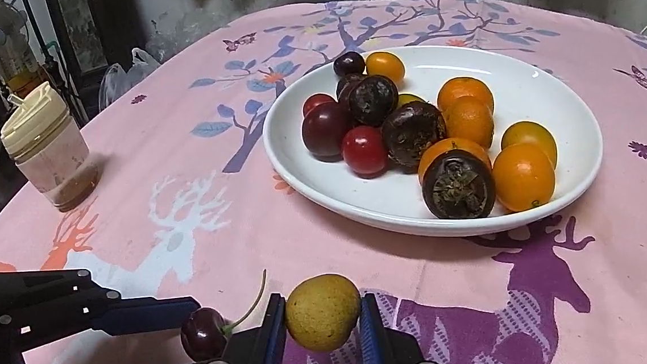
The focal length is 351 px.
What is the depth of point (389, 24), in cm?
45.8
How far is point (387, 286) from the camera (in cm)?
17.7
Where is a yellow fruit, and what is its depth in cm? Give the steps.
Location: (323, 312)
Opposite edges: (322, 274), (322, 353)
Size in pixels = 353 - 274 = 79 px
True size: about 2.7 cm
Distance = focal length * true size / size in pixels = 351 * 2.7 / 79 = 12.0 cm
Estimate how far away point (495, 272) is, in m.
0.169
